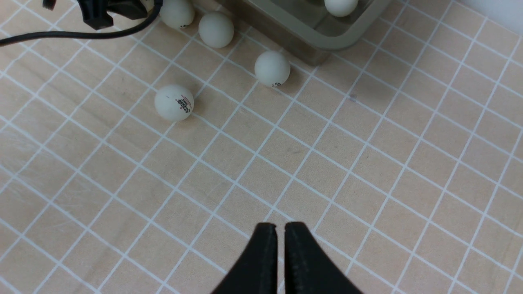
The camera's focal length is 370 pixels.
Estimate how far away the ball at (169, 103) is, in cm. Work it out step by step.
True span ≈ 3.9 cm
Edges: (154, 103), (193, 103)
Span in pixels = 193 - 154 = 39 px
Depth = focal length × true span / span in pixels = 370 × 3.9 / 39 = 37.0 cm
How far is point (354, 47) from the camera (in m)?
0.453
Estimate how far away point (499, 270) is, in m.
0.378
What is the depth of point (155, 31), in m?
0.444
